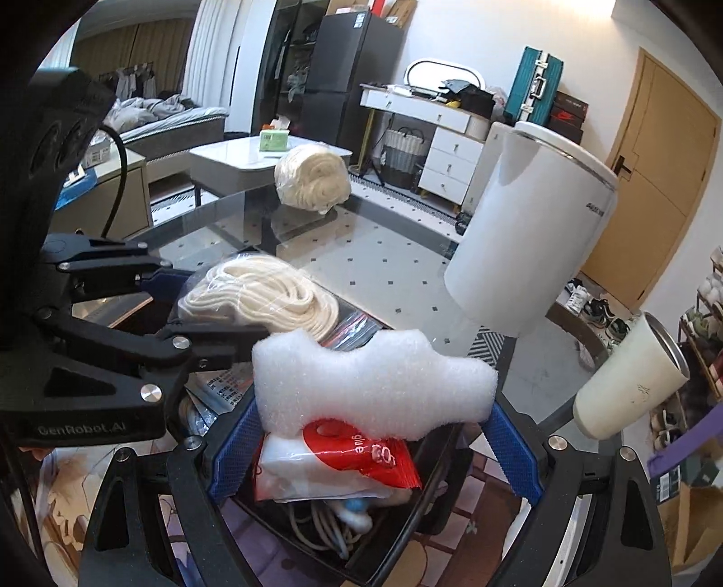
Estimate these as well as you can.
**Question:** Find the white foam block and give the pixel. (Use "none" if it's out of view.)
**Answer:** x=371, y=384

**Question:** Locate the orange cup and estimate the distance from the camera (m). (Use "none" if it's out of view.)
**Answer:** none

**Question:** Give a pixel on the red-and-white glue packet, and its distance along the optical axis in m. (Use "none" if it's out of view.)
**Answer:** x=362, y=456, 0.087 m

